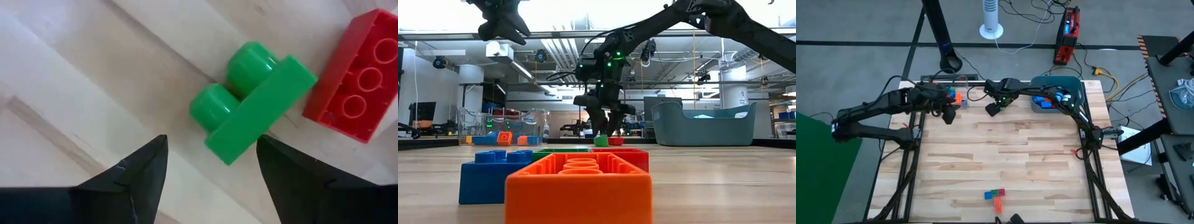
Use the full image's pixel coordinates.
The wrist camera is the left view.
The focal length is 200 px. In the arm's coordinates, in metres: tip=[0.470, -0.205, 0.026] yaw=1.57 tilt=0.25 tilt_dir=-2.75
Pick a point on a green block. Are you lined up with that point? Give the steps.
Green block: pixel (252, 102)
Spot straight below the gripper: (217, 144)
Error right in the image ≈ 0.018 m
Error up in the image ≈ 0.023 m
Image right, in the arm's axes = (cos(yaw), sin(yaw)) = (cos(1.57), sin(1.57)) = (0.001, 1.000)
Image up, in the arm's axes = (-sin(yaw), cos(yaw)) = (-1.000, 0.001)
Move = error right · image right + error up · image up = 0.018 · (0.001, 1.000) + 0.023 · (-1.000, 0.001) = (-0.023, 0.018) m
New position = tip + move = (0.470, -0.205) + (-0.023, 0.018) = (0.447, -0.187) m
Distance to move = √((-0.023)² + 0.018²) = 0.029 m
Lined up (within 0.02 m)? 0.029 ≥ 0.02, so no
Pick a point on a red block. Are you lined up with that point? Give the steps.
Red block: pixel (354, 93)
Spot straight below the gripper: (217, 144)
Error right in the image ≈ 0.075 m
Error up in the image ≈ 0.028 m
Image right, in the arm's axes = (cos(yaw), sin(yaw)) = (cos(1.57), sin(1.57)) = (0.001, 1.000)
Image up, in the arm's axes = (-sin(yaw), cos(yaw)) = (-1.000, 0.001)
Move = error right · image right + error up · image up = 0.075 · (0.001, 1.000) + 0.028 · (-1.000, 0.001) = (-0.028, 0.075) m
New position = tip + move = (0.470, -0.205) + (-0.028, 0.075) = (0.442, -0.130) m
Distance to move = √((-0.028)² + 0.075²) = 0.080 m
Lined up (within 0.02 m)? 0.080 ≥ 0.02, so no
